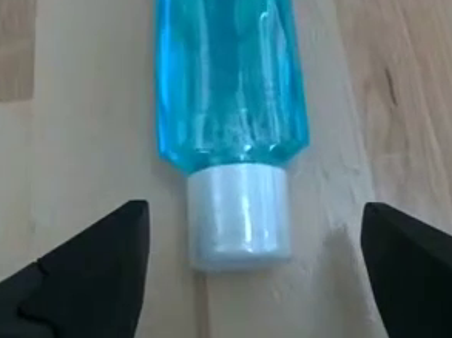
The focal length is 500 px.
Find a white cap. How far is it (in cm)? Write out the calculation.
Position in the image: (239, 216)
Edge pixels: (235, 164), (241, 267)
Span in pixels = sqrt((241 - 235)**2 + (267 - 164)**2) = 103 px
Physical span ~ 2.2 cm
Depth = focal length * physical span / span in pixels = 500 * 2.2 / 103 = 10.7 cm
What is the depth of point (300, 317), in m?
0.12
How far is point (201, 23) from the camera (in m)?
0.12
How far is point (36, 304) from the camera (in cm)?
6.3
